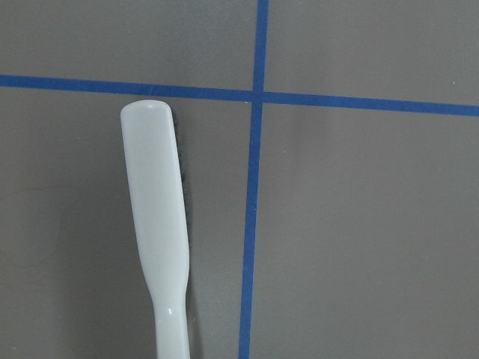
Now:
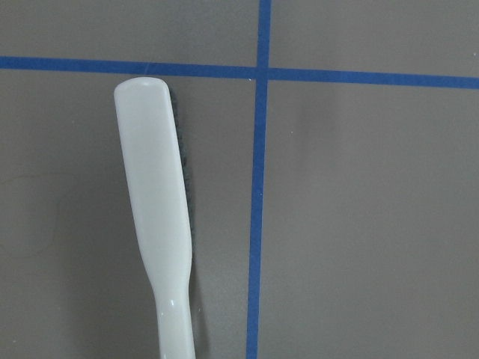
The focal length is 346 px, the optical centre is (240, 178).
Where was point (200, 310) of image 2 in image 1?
[195, 319]
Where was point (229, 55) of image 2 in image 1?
[227, 79]
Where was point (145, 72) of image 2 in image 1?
[149, 93]
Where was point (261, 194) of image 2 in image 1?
[255, 209]
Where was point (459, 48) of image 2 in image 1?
[439, 77]
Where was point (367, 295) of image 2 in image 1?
[354, 306]
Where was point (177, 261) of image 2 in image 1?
[174, 272]
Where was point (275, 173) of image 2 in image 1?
[268, 189]
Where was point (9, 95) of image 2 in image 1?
[18, 112]
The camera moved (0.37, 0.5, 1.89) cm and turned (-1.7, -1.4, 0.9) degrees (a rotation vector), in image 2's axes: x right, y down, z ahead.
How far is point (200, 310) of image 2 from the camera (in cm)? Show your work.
Same point in image 1: (195, 319)
Lens distortion: small
Without the rotation = (195, 319) rotated by (1.7, 1.4, -0.9) degrees = (206, 307)
Parallax in x = 206 - 200 = 6 px, too small to triangulate
Depth ~ 30.9 cm
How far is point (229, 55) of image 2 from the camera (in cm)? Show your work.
Same point in image 1: (227, 79)
Lens distortion: small
Without the rotation = (227, 79) rotated by (1.7, 1.4, -0.9) degrees = (234, 68)
Parallax in y = 68 - 55 = 13 px
Pixels from centre = 68 - 178 = -110 px
Depth = (focal length * move down - pixels from centre * move ahead) / parallax = (346 * 0.5 - (-110) * 1.89) / 13 = (173 - (-207.9)) / 13 = 380.9 / 13 = 29.3 cm
